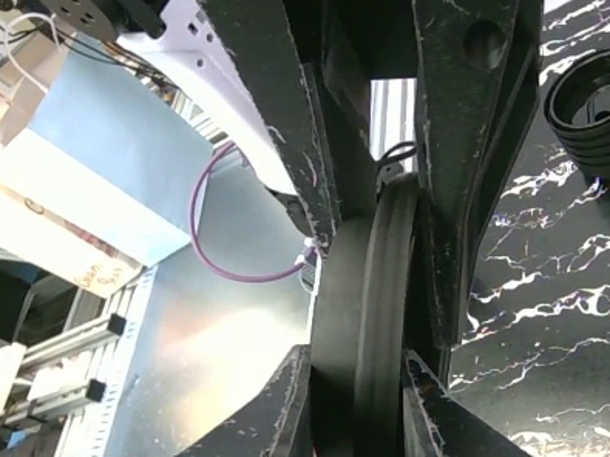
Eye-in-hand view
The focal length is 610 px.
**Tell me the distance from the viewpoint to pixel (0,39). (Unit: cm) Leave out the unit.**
78.4

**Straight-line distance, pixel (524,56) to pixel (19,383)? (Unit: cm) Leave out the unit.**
110.1

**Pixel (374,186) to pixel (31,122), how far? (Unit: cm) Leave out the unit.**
71.6

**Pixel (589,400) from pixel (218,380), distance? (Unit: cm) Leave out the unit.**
43.2

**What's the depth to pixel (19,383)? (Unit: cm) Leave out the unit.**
104.4

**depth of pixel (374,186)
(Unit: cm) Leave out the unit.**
16.5

